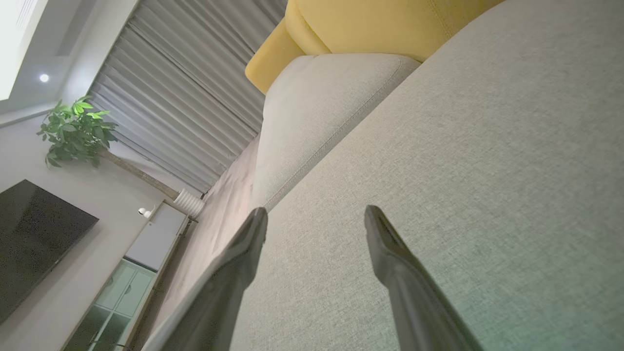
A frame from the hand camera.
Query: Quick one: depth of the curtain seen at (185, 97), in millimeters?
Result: 3306 mm.
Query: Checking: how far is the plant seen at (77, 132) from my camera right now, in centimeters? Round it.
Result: 249 cm.
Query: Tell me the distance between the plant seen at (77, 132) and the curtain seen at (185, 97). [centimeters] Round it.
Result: 131 cm.
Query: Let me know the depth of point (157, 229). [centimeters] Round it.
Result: 250 cm.
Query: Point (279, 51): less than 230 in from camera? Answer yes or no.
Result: Yes.
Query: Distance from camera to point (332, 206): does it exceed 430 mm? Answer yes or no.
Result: No.
